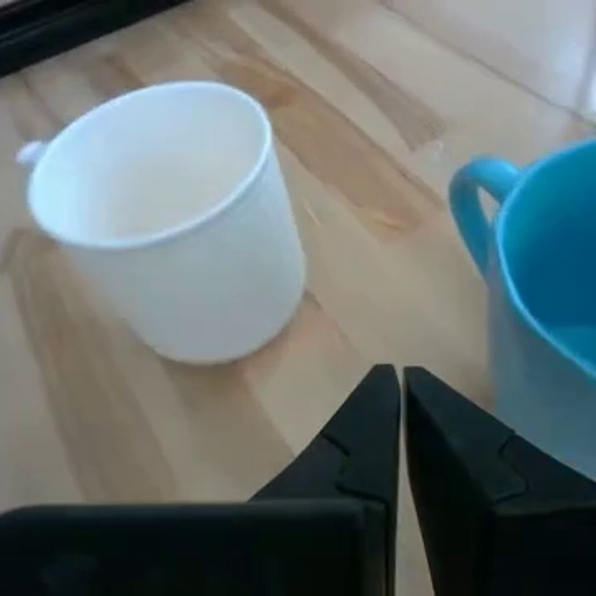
A tray lid slides in from the camera's right side. Which is hidden last: the white mug or the handle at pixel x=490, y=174? the white mug
From the camera's view, the handle is on which side of the white mug: left or right? right
